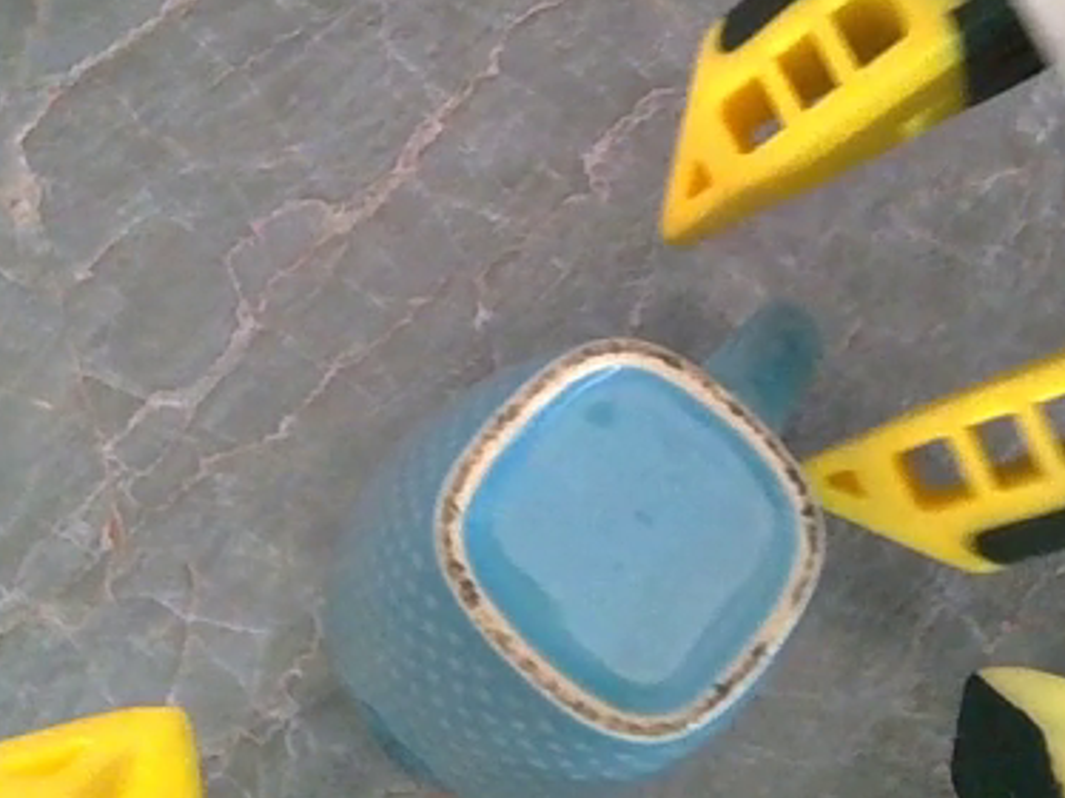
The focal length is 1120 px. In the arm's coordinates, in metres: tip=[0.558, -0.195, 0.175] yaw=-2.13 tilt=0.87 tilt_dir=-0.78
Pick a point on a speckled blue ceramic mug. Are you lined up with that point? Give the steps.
Speckled blue ceramic mug: pixel (582, 554)
Going straight down, the gripper lands at: (467, 747)
Gap right in the picture ≈ 0.013 m
Gap up in the picture ≈ 0.023 m
Picture right, in the arm's axes = (cos(yaw), sin(yaw)) = (cos(-2.13), sin(-2.13)) = (-0.531, -0.848)
Picture up, in the arm's axes = (-sin(yaw), cos(yaw)) = (0.848, -0.531)
Move = gap right * picture right + gap up * picture up = 0.013 * (-0.531, -0.848) + 0.023 * (0.848, -0.531) = (0.013, -0.023) m
New position = tip + move = (0.558, -0.195) + (0.013, -0.023) = (0.571, -0.218) m
Distance to move = sqrt(0.013^2 + (-0.023)^2) = 0.026 m
Lined up (within 0.02 m)? 0.026 >= 0.02, so no
